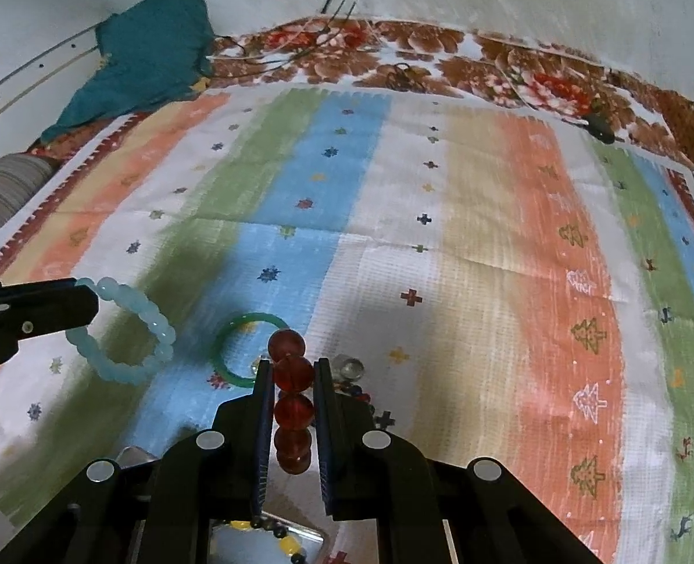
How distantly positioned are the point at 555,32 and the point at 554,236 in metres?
0.709

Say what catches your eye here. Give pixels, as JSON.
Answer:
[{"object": "red bead bracelet", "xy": [292, 396]}]

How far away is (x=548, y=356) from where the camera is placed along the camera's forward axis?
0.284 meters

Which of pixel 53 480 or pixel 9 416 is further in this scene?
pixel 9 416

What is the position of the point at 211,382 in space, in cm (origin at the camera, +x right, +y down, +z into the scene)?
(-11.5, 8.7, 28.3)

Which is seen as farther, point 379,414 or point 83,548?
point 379,414

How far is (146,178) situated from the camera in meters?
0.482

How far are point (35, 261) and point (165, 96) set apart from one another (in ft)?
1.669

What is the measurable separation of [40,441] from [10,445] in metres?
0.051

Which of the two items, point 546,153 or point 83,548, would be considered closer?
point 83,548

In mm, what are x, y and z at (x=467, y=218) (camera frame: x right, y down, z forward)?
(139, -72, 392)

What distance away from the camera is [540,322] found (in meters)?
0.305

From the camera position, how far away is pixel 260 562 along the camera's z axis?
18.5 centimetres

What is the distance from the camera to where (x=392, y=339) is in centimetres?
30.2

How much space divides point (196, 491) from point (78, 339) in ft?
0.371

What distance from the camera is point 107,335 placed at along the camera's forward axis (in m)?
0.305

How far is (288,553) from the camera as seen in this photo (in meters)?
0.189

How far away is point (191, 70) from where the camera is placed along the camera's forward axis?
2.382ft
